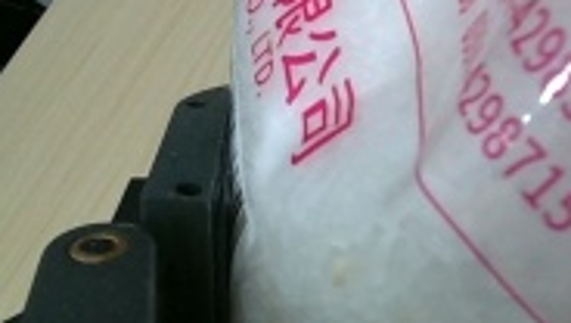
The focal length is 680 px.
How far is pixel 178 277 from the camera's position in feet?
0.247

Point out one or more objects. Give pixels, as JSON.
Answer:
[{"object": "bulging bag", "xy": [504, 163]}]

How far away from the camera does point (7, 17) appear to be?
5.441 feet

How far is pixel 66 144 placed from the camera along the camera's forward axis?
0.365m

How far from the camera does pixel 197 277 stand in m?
0.075

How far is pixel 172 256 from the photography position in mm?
75

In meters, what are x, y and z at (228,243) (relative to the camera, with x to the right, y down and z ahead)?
(-0.006, 0.009, 0.076)

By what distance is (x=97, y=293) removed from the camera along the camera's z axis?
62mm

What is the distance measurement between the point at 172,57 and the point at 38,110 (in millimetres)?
123

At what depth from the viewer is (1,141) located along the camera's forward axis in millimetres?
427

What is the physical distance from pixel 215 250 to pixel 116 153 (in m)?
0.264

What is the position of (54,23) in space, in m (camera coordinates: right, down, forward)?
(-0.161, -0.096, 0.468)

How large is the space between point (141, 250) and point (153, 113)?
26.0 centimetres

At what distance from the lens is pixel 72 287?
6.2cm
